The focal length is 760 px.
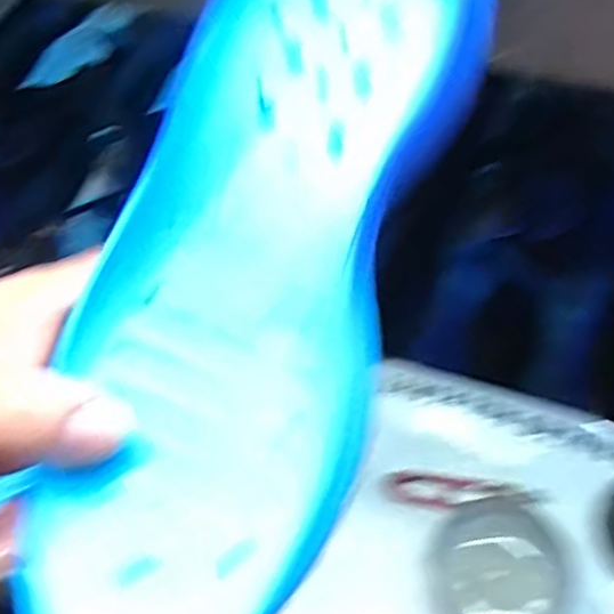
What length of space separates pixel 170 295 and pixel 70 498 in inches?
2.46

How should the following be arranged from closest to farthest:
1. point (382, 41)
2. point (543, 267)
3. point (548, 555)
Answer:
point (382, 41)
point (548, 555)
point (543, 267)

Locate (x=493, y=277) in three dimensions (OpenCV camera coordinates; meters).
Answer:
(0.166, -0.027, 0.674)

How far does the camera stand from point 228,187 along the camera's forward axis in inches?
8.69

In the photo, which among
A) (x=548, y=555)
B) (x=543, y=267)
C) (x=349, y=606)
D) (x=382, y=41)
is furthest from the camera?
(x=543, y=267)

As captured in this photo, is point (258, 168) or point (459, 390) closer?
point (258, 168)

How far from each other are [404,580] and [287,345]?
348 millimetres

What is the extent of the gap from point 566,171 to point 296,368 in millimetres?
538

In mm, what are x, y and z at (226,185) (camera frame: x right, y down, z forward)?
(-24, -36, 221)

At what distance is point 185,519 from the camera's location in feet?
0.713

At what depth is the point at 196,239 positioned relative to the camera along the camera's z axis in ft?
0.740

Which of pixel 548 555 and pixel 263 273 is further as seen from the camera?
pixel 548 555

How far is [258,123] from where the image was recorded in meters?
0.218

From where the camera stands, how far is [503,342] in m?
0.691

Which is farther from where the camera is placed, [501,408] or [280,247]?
[501,408]

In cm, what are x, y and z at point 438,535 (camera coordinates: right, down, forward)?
(8.1, 13.8, 48.4)

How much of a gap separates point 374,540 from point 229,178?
370mm

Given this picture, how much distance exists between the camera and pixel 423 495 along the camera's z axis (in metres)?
0.538

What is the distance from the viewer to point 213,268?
224mm

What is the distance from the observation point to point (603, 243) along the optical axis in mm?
682

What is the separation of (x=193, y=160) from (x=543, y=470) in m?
0.400

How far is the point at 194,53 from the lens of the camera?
8.11 inches

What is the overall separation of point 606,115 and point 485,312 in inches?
8.91
